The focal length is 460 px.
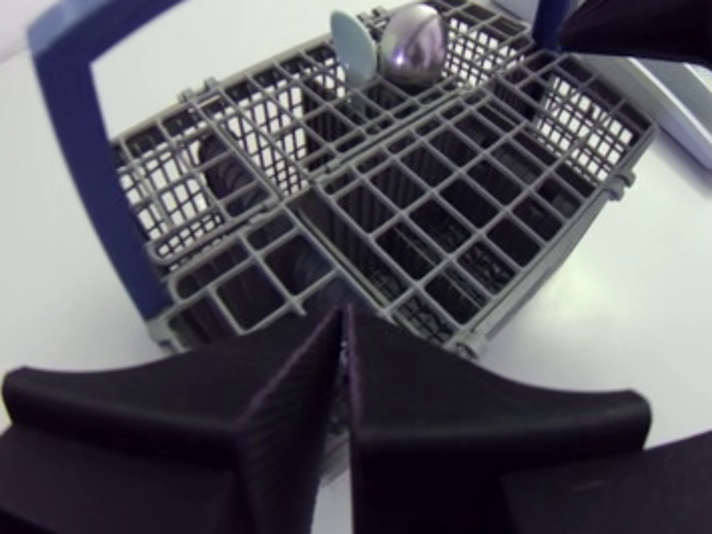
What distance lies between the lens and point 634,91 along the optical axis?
1.138ft

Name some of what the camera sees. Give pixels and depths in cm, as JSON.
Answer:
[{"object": "metal spoon", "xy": [410, 45], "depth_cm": 17.0}]

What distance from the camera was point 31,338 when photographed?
0.780 ft

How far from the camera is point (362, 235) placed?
0.454ft

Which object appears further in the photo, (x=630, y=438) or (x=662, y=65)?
(x=662, y=65)

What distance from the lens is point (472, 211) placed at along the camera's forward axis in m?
0.160

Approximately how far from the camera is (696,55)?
141 mm

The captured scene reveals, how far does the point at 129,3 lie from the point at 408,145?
4.59 inches

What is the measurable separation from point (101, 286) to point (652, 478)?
11.61 inches

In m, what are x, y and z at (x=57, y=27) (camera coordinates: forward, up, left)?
(0.057, 0.038, 0.051)

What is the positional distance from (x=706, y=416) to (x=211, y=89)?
0.338 m

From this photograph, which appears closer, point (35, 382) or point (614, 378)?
point (35, 382)

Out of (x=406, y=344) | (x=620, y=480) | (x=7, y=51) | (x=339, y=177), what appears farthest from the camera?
(x=7, y=51)

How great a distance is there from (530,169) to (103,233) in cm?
14.4

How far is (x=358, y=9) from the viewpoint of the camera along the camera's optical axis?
428 mm

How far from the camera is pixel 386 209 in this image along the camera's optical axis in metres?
0.158

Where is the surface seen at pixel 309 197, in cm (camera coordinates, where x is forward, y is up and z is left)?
(14.5, 2.2, 1.5)

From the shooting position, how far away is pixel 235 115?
16.7 centimetres
